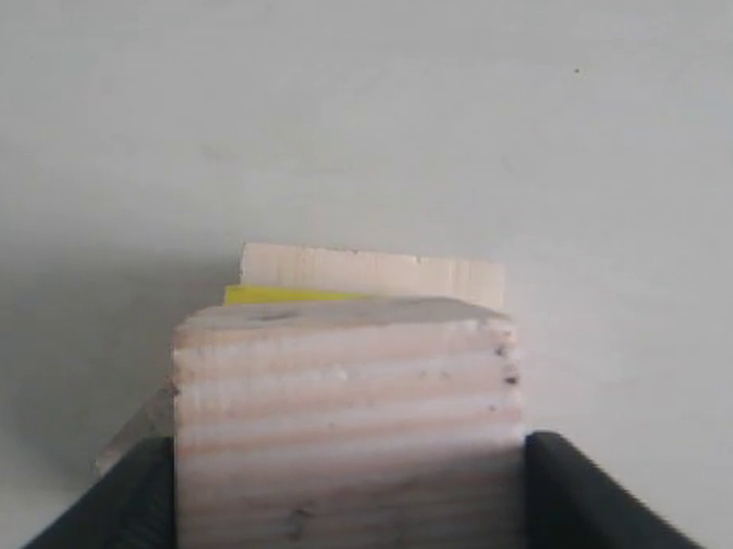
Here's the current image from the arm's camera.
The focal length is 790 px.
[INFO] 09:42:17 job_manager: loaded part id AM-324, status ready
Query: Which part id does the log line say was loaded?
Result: AM-324
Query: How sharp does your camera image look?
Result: Somewhat soft and blurry.
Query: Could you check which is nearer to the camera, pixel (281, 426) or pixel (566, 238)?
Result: pixel (281, 426)
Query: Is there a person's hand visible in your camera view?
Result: No, there is no hand in view.
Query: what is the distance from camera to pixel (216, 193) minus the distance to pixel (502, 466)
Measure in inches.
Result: 8.7 inches
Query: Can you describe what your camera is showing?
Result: A pale wooden block with pinkish grain sits close to the camera between dark gripper fingers, with another pale block and a bit of yellow behind it on a light grey surface.
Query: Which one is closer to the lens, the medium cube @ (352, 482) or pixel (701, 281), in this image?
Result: the medium cube @ (352, 482)
